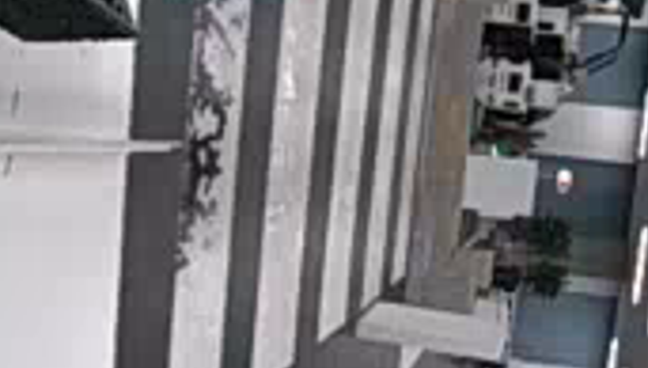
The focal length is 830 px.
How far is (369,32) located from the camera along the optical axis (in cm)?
448.7

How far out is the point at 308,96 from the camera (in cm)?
358.9

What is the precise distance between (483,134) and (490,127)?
19.5cm

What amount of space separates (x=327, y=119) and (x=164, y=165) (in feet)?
5.194

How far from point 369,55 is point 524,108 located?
199.79 inches

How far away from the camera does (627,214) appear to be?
13415mm

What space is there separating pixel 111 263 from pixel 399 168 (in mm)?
5148

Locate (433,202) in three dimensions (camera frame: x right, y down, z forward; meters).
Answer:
(0.976, 0.171, 7.149)

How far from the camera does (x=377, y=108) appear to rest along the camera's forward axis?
15.837ft

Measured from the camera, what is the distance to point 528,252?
45.572ft

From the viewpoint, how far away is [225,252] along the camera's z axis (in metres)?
2.875

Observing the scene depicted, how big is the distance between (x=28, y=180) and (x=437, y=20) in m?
6.202

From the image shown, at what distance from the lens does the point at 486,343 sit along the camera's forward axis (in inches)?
197.84

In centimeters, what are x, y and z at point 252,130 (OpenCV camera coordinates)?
(-24.4, -18.3, 298.7)

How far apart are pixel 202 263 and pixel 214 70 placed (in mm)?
613

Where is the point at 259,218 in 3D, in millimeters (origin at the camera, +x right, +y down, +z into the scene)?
(-233, 134, 3168)

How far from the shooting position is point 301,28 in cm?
337.7

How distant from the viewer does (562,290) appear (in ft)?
45.241
